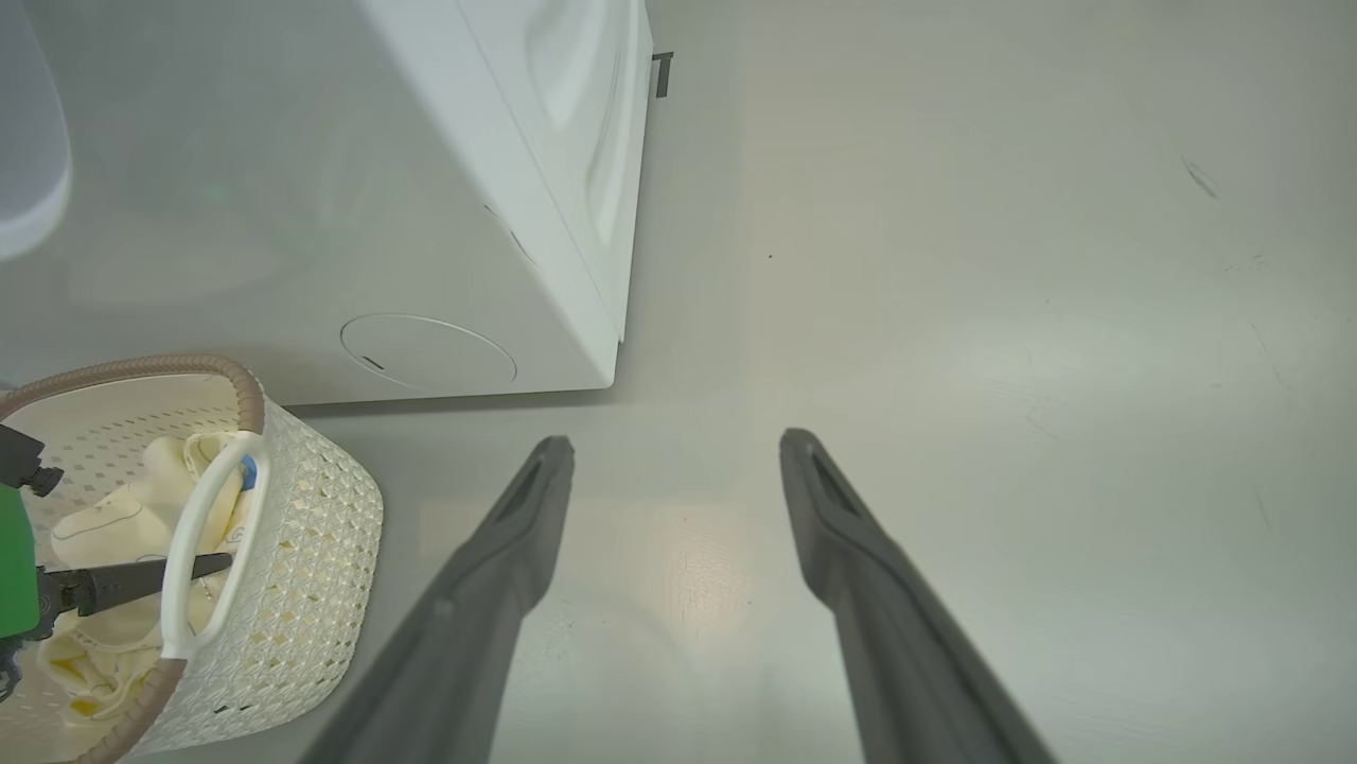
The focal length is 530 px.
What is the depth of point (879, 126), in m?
0.465
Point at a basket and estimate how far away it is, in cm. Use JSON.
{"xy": [242, 675], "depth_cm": 24.6}
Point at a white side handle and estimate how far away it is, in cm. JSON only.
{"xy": [186, 643], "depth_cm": 21.6}
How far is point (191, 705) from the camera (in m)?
0.222
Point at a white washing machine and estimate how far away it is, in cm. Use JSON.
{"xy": [332, 205], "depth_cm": 21.1}
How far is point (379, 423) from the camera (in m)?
0.419
